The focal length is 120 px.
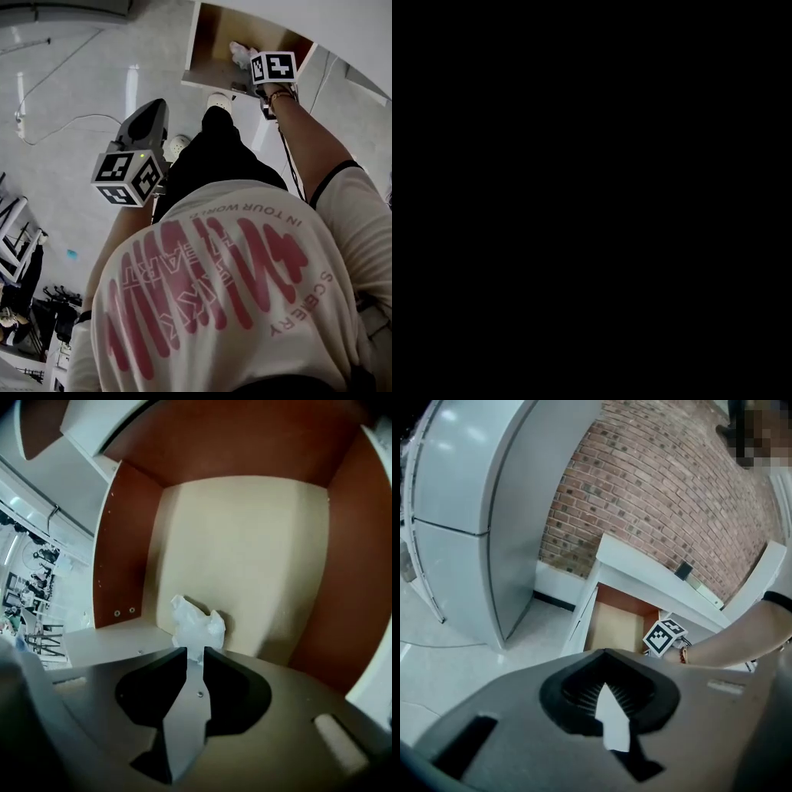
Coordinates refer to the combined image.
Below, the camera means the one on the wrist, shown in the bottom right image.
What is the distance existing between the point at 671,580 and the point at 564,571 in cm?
78.2

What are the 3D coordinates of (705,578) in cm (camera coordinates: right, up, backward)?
(111.2, 17.2, -91.5)

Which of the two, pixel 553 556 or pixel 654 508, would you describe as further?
pixel 553 556

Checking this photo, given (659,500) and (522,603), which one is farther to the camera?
(522,603)

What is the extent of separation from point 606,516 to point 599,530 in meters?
0.113

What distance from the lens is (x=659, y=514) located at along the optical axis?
2.148ft

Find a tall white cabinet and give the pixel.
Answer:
(467, 514)

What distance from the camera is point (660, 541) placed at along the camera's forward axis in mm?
766

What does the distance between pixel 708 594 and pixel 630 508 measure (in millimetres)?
880

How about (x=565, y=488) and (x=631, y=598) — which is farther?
(x=565, y=488)

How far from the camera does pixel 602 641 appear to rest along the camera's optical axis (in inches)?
17.03

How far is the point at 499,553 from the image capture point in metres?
0.348

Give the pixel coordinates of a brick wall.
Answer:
(659, 483)

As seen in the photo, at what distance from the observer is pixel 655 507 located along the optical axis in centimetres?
63.1

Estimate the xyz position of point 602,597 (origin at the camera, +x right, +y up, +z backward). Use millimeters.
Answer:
(27, -8, -479)

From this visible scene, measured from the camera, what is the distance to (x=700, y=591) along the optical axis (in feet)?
2.354

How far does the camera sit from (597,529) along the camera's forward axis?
752 millimetres

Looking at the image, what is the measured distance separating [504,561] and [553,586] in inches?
23.53

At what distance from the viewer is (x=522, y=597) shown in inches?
30.41
